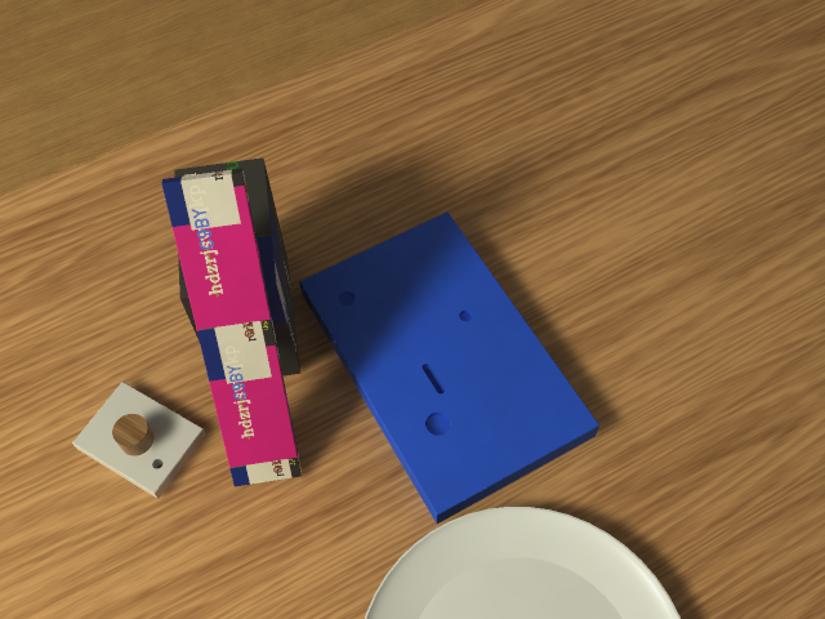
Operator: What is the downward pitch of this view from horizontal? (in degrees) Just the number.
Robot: 60
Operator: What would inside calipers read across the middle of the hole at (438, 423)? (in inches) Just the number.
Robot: 0.6
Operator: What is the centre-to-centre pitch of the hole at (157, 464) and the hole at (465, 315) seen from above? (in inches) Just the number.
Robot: 8.5
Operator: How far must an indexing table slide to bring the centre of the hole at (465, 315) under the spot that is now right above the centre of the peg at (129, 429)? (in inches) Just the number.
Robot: 8.8
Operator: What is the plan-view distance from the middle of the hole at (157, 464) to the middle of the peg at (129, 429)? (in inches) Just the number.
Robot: 0.9
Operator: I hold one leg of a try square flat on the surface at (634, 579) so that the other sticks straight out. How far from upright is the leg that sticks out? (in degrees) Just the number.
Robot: 23
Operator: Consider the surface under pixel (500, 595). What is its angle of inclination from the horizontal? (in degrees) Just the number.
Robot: 0
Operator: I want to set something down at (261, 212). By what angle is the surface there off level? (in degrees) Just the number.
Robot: 1
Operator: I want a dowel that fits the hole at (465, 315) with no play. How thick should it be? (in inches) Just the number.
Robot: 0.3
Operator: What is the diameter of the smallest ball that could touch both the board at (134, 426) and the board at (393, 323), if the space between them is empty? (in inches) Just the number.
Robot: 3.9
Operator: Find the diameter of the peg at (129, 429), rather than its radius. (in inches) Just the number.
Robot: 0.8
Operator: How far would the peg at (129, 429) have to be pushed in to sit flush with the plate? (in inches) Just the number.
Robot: 0.6
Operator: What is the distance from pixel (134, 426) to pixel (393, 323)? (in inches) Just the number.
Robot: 6.9
